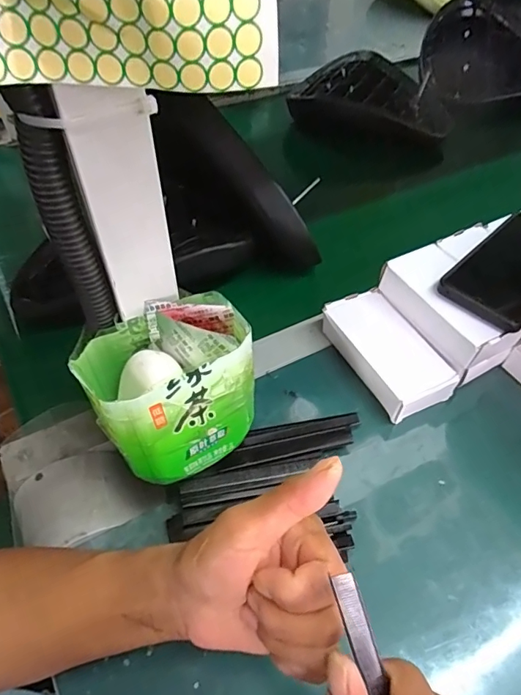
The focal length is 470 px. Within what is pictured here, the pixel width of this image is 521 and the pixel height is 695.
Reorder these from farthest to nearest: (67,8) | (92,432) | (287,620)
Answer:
(92,432)
(287,620)
(67,8)

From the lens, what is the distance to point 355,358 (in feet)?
1.494

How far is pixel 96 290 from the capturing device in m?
0.303

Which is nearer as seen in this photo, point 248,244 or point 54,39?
point 54,39

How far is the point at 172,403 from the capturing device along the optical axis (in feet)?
0.920

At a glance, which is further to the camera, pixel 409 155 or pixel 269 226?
pixel 409 155

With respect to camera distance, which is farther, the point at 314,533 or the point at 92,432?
the point at 92,432

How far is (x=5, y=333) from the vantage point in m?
0.753

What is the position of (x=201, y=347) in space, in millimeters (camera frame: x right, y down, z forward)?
(-37, 1, 299)

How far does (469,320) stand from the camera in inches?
16.05

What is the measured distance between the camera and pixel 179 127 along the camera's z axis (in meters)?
0.454

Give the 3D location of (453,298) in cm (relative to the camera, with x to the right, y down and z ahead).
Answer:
(16.9, -4.2, 41.8)

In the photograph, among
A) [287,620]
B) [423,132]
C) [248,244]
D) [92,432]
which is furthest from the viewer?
[423,132]

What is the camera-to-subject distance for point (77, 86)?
0.204 metres

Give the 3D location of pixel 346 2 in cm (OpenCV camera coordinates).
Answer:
(24.3, -97.3, 141.4)

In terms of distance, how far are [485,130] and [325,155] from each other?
0.991 ft

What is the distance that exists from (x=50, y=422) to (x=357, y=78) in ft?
2.446

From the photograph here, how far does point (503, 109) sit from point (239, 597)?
3.116 feet

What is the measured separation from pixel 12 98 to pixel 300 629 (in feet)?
0.851

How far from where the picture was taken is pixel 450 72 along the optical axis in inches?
34.17

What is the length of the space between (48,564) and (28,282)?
0.303m

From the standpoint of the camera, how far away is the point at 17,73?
7.66 inches

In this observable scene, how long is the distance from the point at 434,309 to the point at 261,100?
2.283ft
